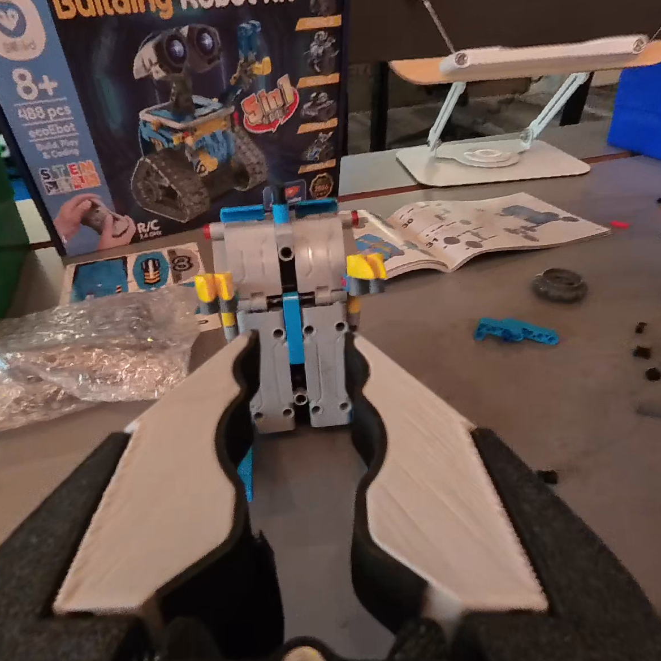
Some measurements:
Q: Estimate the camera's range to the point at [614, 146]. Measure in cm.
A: 71.5 centimetres.
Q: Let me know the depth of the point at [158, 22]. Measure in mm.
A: 402 millimetres.
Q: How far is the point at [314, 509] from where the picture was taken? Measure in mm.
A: 225 millimetres.
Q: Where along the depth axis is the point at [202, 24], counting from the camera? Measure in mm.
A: 417 millimetres.
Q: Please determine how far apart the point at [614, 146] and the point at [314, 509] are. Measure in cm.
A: 73.4 centimetres.
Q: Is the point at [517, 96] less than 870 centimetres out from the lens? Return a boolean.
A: True
